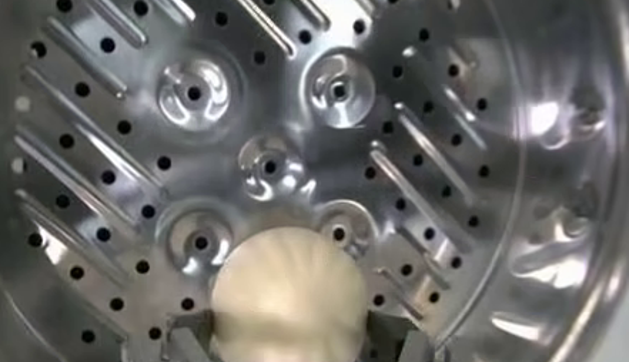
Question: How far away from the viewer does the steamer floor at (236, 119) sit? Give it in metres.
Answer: It's about 0.224 m away.

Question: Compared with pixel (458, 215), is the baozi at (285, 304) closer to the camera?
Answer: Yes.

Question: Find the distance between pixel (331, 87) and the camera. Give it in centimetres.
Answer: Somewhere near 23.7 cm.

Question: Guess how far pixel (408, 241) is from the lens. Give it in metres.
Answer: Approximately 0.256 m.

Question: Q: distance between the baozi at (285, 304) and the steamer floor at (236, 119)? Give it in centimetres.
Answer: Just about 9.2 cm.

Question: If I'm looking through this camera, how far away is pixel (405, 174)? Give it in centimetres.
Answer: About 25.3 cm from the camera.

